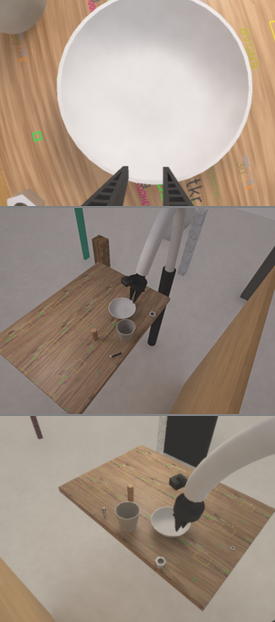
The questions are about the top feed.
From where this photo was taken, how far away is the bowl at (154, 85)? Give it in cm. Number only. 20.6
Which is the closer of the two, the surface at (17, 6) or the surface at (142, 127)? surface at (17, 6)
In this picture, how far from the camera is the surface at (88, 32)? Give it in cm. Number only. 18.2
